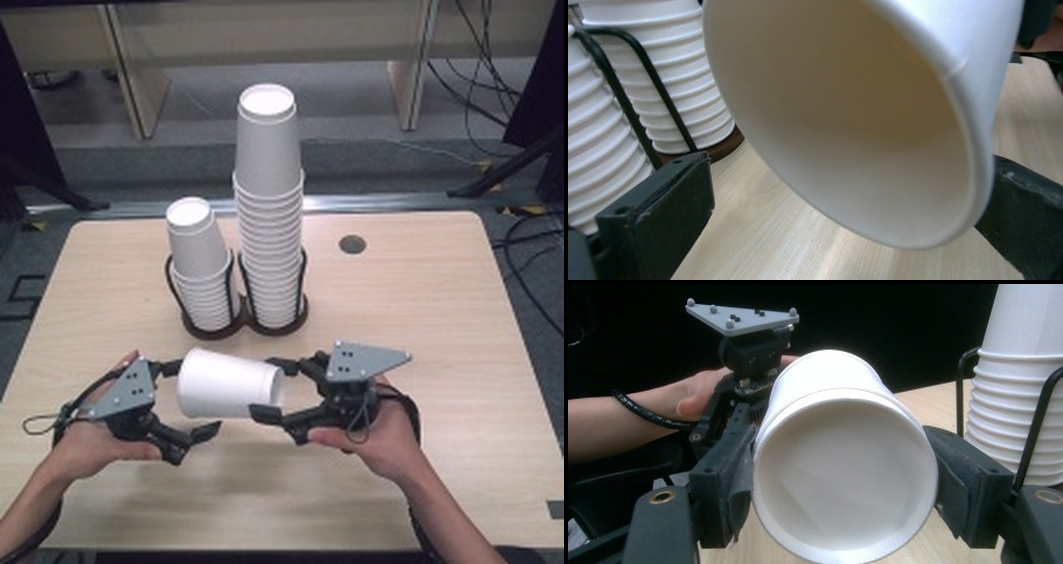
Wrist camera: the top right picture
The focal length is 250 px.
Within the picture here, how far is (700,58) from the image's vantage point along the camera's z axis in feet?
0.701

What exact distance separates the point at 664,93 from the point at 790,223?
5.58 inches

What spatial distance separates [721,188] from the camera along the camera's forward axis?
22.0 cm

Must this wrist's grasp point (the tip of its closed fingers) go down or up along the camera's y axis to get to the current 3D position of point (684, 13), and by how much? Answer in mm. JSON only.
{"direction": "up", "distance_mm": 105}

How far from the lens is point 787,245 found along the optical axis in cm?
17.2

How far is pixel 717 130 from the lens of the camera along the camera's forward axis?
0.809 ft

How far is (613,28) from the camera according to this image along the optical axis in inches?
6.75

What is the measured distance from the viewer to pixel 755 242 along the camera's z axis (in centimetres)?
17.6

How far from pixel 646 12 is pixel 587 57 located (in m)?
0.050

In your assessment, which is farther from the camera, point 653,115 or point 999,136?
point 999,136

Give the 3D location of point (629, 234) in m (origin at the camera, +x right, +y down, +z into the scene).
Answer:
(-0.038, 0.019, 0.051)

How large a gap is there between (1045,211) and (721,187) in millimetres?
213

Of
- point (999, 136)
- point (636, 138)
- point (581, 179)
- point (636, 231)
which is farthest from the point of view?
point (999, 136)

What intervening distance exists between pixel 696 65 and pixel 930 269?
22.9 cm

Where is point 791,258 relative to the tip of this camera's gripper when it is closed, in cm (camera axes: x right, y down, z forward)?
(-2.5, 7.0, 5.2)

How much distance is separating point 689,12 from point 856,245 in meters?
0.214

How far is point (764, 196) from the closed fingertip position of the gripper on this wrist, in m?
0.116

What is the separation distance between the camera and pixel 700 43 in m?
0.212

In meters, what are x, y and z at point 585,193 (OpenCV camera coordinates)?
(-0.143, 0.033, 0.156)

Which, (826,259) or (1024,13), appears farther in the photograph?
(826,259)

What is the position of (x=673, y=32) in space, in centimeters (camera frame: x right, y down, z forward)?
(-10.7, -8.2, 19.0)

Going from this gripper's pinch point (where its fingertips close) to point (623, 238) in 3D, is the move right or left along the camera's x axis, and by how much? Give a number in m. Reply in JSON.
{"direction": "left", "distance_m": 0.049}

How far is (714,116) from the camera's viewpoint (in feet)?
0.784

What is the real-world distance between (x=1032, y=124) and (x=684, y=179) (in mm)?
333

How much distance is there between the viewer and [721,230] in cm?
18.5

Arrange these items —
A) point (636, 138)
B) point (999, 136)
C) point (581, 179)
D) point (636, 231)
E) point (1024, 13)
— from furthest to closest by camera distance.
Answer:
1. point (999, 136)
2. point (636, 138)
3. point (581, 179)
4. point (1024, 13)
5. point (636, 231)

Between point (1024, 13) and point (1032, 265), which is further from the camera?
point (1024, 13)
